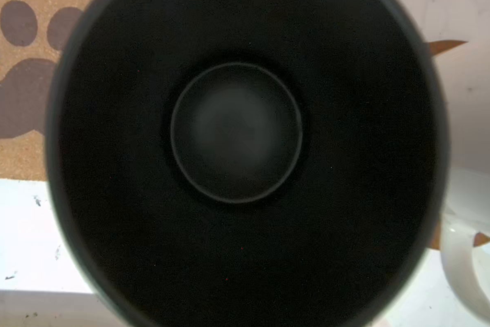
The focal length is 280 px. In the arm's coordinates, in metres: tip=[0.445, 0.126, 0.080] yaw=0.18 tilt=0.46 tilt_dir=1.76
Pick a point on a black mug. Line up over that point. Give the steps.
Black mug: at (245, 134)
Where the gripper would land: (231, 216)
Error right in the picture ≈ 0.008 m
Error up in the picture ≈ 0.045 m
Picture right, in the arm's axes = (cos(yaw), sin(yaw)) = (cos(0.18), sin(0.18)) = (0.984, 0.179)
Picture up, in the arm's axes = (-sin(yaw), cos(yaw)) = (-0.179, 0.984)
Move = error right × picture right + error up × picture up = 0.008 × (0.984, 0.179) + 0.045 × (-0.179, 0.984) = (0.000, 0.046) m
Target = tip + move = (0.445, 0.126) + (0.000, 0.046) = (0.445, 0.172) m
Length of the move = √(0.000² + 0.046²) = 0.046 m
Already lined up (within 0.02 m)? 0.046 ≥ 0.02, so no
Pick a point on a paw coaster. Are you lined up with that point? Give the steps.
Paw coaster: at (1, 33)
Where the gripper would land: (231, 216)
Error right in the picture ≈ -0.127 m
Error up in the picture ≈ 0.099 m
Picture right, in the arm's axes = (cos(yaw), sin(yaw)) = (cos(0.18), sin(0.18)) = (0.984, 0.179)
Picture up, in the arm's axes = (-sin(yaw), cos(yaw)) = (-0.179, 0.984)
Move = error right × picture right + error up × picture up = -0.127 × (0.984, 0.179) + 0.099 × (-0.179, 0.984) = (-0.143, 0.075) m
Target = tip + move = (0.445, 0.126) + (-0.143, 0.075) = (0.302, 0.201) m
Length of the move = √((-0.143)² + 0.075²) = 0.161 m
Lined up (within 0.02 m)? 0.161 ≥ 0.02, so no
